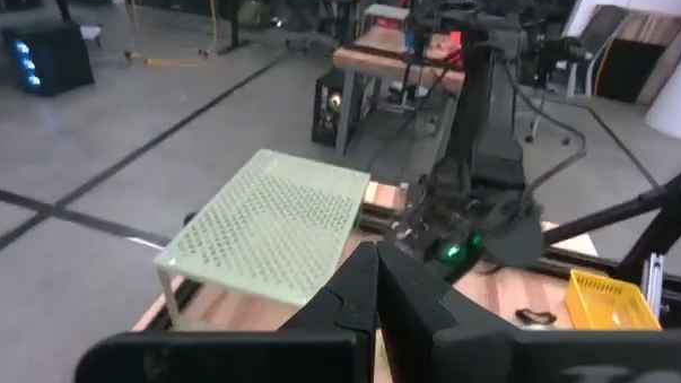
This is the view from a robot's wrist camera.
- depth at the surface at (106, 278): 60.9 in
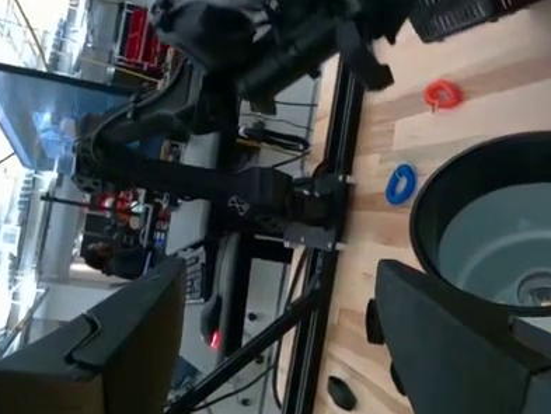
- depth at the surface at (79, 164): 22.7 in
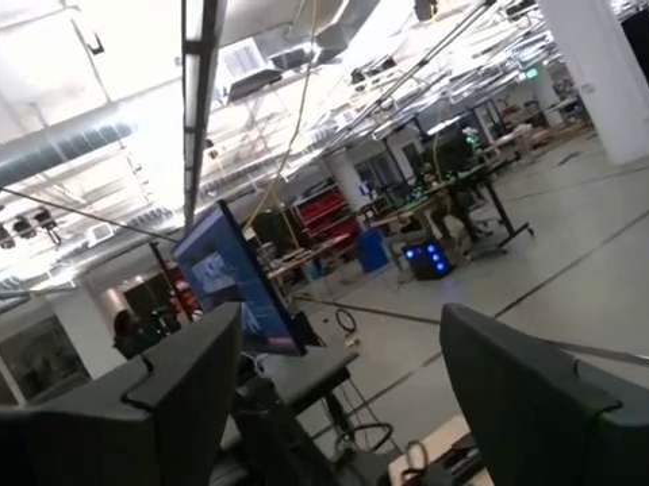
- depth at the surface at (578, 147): 256.4 in
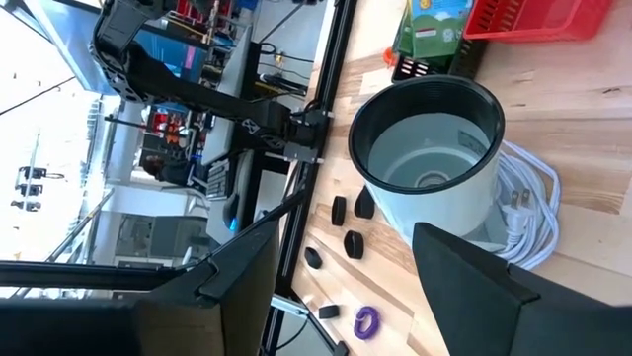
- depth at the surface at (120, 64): 19.6 in
